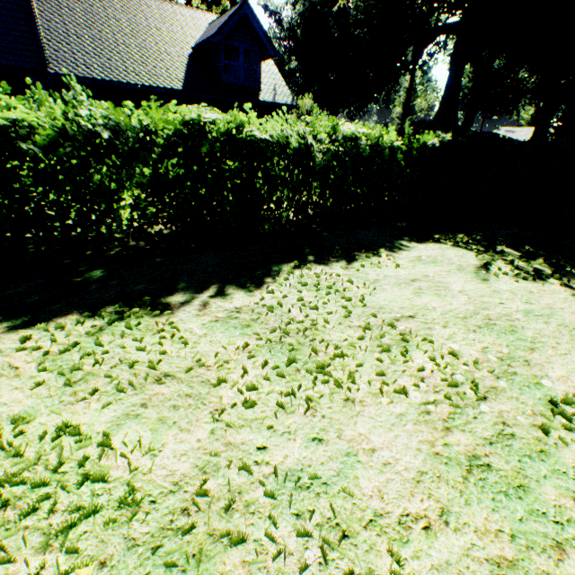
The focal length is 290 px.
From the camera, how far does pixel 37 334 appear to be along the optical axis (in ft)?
10.0

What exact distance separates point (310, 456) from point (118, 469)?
141cm

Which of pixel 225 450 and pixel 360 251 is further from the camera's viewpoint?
pixel 360 251

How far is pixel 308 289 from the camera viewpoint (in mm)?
4176

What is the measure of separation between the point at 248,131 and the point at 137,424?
5.07 m

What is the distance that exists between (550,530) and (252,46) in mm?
17689

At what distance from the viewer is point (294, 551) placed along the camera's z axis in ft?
5.53

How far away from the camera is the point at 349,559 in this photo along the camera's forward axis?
1654 millimetres

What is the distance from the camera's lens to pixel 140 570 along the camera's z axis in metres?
1.59

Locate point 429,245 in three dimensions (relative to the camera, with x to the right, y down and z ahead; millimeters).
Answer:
(3231, -948, 6523)

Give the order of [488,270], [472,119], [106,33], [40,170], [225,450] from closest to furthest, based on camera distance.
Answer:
[225,450] < [40,170] < [488,270] < [106,33] < [472,119]

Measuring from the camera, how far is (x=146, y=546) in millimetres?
1693

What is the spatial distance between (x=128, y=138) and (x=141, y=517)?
5.08 m

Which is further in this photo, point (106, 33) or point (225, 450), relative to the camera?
point (106, 33)

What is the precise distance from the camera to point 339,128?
6406mm

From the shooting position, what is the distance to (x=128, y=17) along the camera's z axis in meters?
13.0

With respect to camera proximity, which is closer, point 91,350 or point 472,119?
point 91,350

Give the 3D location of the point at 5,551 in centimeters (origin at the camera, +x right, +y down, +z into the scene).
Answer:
(-154, 144, 157)

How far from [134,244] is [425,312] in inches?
206

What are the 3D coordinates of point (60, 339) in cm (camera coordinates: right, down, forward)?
(-238, 54, 302)

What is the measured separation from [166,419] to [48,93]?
15.4 feet

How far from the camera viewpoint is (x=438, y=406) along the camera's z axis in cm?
260

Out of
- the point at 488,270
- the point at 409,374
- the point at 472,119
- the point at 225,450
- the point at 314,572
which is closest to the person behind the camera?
the point at 314,572
